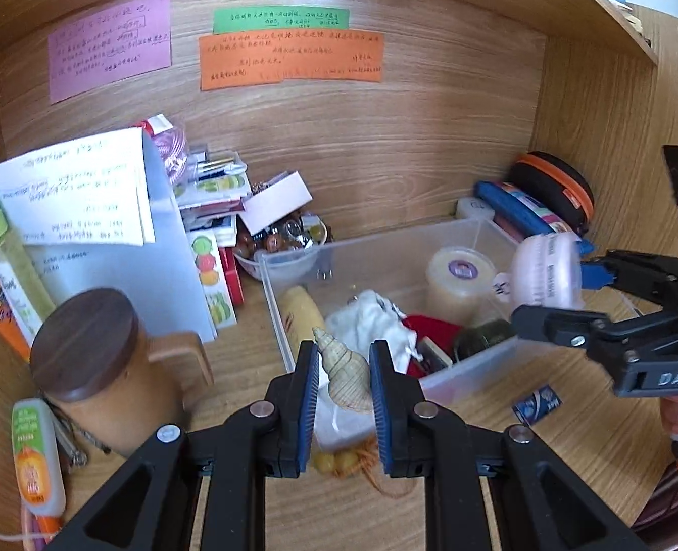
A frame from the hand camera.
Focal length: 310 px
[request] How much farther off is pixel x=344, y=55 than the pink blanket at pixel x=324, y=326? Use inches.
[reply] Not in this picture.
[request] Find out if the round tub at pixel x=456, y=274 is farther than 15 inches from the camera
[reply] No.
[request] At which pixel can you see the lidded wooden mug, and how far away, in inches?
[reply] x=103, y=370, 4.8 inches
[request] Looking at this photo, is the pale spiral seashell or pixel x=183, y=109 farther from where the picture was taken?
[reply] pixel x=183, y=109
